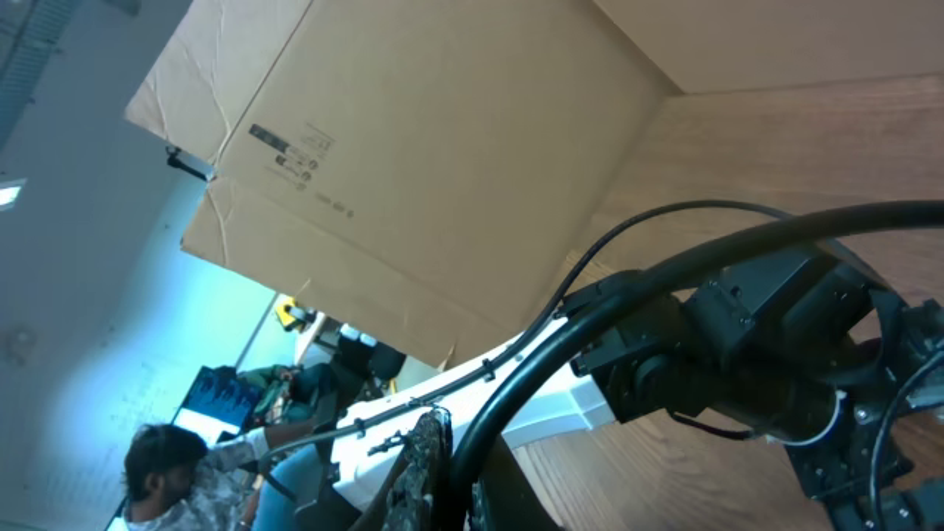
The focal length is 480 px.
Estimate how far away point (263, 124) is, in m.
0.785
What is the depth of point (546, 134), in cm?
95.1
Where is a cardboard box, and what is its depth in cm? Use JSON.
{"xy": [444, 118], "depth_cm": 87.4}
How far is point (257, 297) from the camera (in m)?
3.169
